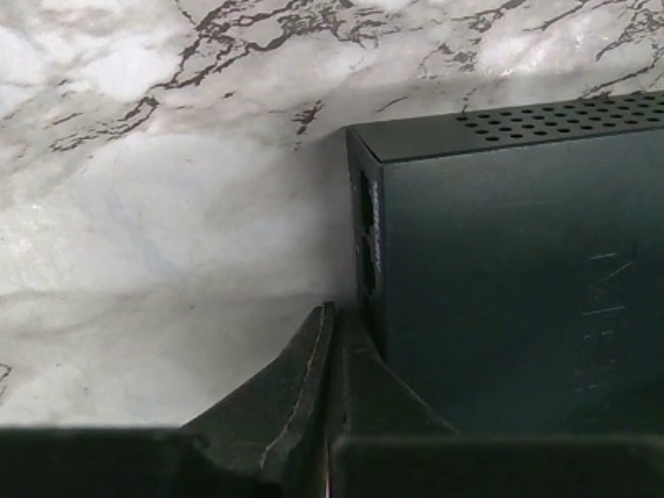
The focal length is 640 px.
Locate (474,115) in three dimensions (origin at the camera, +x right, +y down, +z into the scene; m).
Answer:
(0.030, -0.028, 0.133)

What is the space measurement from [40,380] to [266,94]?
80 mm

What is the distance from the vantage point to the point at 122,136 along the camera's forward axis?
0.408 ft

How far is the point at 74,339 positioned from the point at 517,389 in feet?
0.316

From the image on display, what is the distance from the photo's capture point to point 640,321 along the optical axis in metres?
0.138

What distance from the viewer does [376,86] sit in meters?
0.130

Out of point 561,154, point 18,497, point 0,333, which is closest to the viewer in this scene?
point 18,497

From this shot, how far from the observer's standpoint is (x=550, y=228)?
0.402ft

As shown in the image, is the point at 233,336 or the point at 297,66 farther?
the point at 233,336

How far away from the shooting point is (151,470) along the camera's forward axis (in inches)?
1.34

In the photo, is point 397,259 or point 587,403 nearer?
point 397,259

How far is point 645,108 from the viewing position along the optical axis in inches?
5.09

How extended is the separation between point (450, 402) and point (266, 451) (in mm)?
73

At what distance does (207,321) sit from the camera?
14.6 centimetres

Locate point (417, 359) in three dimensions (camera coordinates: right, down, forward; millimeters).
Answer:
(17, 22, 129)

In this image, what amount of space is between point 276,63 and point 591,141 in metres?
0.061

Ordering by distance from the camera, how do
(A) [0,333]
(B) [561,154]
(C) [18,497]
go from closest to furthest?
(C) [18,497]
(B) [561,154]
(A) [0,333]

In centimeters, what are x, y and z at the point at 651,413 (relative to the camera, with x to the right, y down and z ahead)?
(7.7, 4.0, 15.1)

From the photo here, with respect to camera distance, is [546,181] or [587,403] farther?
[587,403]

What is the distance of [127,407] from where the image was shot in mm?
151

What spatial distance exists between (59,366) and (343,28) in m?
0.094

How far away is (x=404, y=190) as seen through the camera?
0.113m
